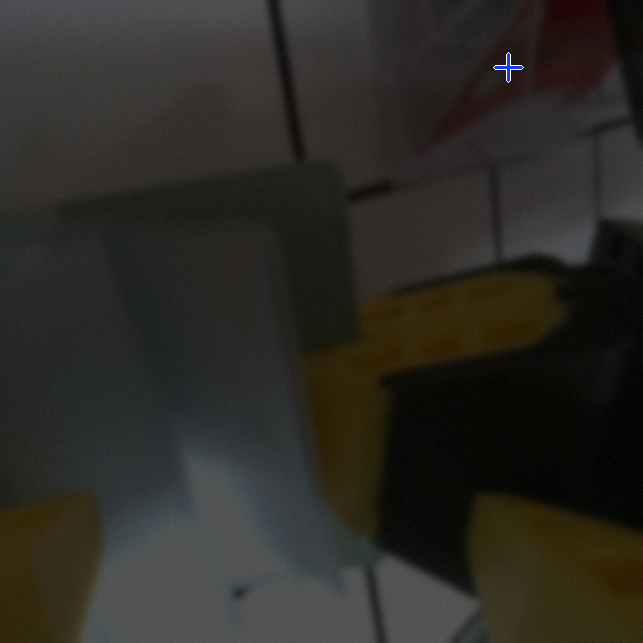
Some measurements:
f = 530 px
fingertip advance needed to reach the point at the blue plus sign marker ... 9 cm
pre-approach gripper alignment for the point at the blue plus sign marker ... 6 cm to the right, then 7 cm up
